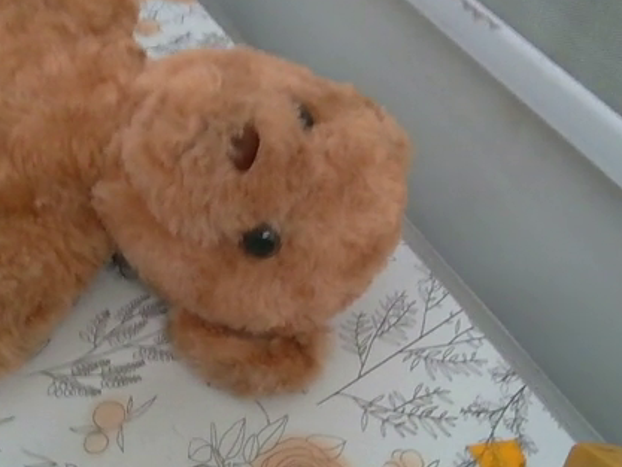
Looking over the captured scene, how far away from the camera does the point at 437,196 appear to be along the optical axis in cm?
40.7

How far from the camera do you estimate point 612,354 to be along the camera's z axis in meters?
0.339

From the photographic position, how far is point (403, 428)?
24.2 cm

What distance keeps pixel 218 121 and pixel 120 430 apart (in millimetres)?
117

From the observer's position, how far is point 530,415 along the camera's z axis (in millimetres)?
265

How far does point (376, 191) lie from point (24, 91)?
131 millimetres

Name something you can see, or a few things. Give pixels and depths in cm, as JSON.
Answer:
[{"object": "metal wall", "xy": [482, 72], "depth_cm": 37.1}]

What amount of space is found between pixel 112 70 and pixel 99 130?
26 millimetres

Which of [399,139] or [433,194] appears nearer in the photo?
[399,139]

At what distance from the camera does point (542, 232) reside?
14.18 inches

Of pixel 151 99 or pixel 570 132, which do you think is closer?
pixel 151 99

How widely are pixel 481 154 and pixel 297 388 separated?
0.216m

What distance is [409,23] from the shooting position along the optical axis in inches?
15.69

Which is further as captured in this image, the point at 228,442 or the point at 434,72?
the point at 434,72

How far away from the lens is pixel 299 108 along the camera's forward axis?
8.46 inches

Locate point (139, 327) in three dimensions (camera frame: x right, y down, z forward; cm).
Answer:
(-7.1, 3.9, 23.5)

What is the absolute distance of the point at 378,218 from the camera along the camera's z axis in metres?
0.225

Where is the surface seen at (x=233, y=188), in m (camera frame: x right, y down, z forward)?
(-0.025, -0.014, 0.191)
